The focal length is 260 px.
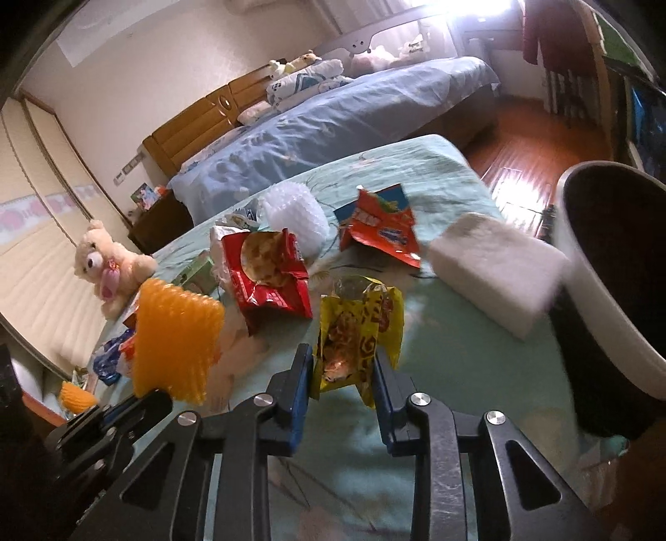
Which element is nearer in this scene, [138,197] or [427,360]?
[427,360]

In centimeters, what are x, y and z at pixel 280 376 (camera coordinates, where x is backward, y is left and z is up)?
(-9.4, 2.3, -3.6)

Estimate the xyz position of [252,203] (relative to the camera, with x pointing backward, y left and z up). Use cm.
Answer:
(-32.7, 11.9, 11.3)

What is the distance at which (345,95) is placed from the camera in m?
0.64

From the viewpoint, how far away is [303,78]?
132.0cm

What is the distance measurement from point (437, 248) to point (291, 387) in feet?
0.36

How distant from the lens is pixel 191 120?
1752 mm

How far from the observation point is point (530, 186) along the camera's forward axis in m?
0.83

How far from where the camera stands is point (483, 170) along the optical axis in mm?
1008

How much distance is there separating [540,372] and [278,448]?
12.7cm

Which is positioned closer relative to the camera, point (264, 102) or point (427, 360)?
point (427, 360)

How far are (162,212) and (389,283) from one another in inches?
89.38

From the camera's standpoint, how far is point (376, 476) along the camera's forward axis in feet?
0.33

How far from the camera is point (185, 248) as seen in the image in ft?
1.46

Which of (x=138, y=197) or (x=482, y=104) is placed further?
(x=138, y=197)

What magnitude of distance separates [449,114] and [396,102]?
393 mm

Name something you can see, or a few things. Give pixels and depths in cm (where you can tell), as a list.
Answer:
- black-lined bin (616, 291)
- yellow wrapper (358, 333): 10.9 cm

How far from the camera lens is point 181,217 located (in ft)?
6.08
